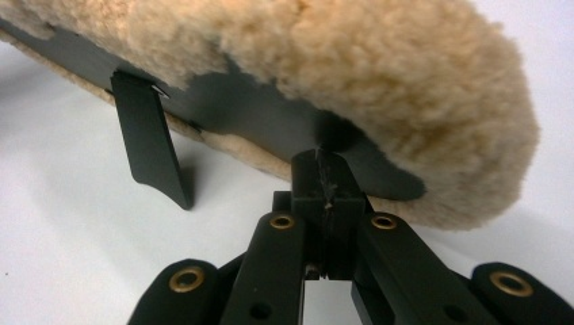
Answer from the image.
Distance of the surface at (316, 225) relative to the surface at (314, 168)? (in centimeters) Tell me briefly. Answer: Around 2.0 cm, point to point.
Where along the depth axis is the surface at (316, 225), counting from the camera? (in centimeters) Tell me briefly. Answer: About 8.0 cm from the camera.
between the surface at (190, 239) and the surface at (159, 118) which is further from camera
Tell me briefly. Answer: The surface at (190, 239), I'd say.
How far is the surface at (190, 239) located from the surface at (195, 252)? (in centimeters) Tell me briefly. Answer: Somewhere around 0.9 cm.
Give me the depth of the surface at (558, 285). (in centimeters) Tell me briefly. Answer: Approximately 12.2 cm.
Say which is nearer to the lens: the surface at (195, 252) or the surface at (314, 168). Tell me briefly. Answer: The surface at (314, 168) sits closer.
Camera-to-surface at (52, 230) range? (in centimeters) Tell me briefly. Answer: The surface at (52, 230) sits about 17.6 cm away.
